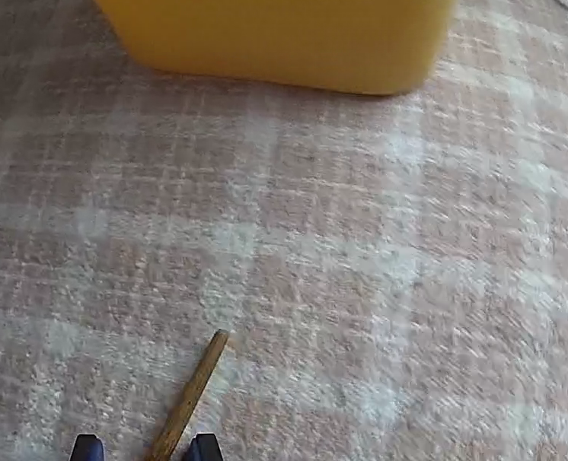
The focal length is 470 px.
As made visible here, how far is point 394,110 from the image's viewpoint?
154 mm

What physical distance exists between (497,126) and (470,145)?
16mm

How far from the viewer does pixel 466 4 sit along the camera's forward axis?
17.6 cm

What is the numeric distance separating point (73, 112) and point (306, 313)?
11.2 centimetres

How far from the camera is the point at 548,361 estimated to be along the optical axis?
12.2 cm

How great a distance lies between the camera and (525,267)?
13.3cm

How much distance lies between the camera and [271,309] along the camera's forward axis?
0.425 feet

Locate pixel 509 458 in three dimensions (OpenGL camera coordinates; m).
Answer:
(0.069, -0.058, -0.112)

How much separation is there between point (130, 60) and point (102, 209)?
0.215ft

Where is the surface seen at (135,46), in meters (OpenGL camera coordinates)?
(-0.047, 0.067, -0.152)

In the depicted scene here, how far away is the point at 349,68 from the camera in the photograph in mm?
142

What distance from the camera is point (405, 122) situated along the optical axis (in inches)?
6.00

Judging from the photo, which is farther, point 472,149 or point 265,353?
point 472,149

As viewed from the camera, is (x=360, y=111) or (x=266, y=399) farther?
(x=360, y=111)

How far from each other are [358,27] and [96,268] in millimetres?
107

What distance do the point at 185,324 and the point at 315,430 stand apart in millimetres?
47

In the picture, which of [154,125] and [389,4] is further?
[154,125]

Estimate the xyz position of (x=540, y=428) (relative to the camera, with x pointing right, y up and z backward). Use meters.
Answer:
(0.079, -0.050, -0.115)

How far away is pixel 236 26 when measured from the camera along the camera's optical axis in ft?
0.430

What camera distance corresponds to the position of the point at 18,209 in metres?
0.146

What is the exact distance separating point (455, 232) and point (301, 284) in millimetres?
51
